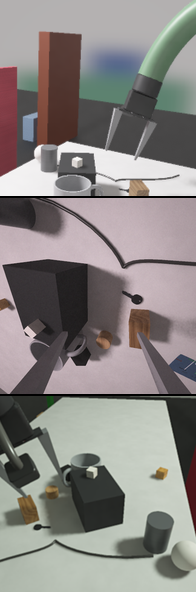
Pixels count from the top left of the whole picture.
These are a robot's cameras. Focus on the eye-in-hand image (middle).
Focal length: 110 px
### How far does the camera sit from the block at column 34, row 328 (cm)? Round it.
That's 18 cm.

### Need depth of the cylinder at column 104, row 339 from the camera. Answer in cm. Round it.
The depth is 25 cm.

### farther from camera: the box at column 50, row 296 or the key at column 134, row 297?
The more distant is the key.

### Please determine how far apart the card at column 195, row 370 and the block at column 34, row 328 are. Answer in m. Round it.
Approximately 0.33 m.

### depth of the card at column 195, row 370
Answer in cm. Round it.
Approximately 22 cm.

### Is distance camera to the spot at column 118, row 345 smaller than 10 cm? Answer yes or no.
No.

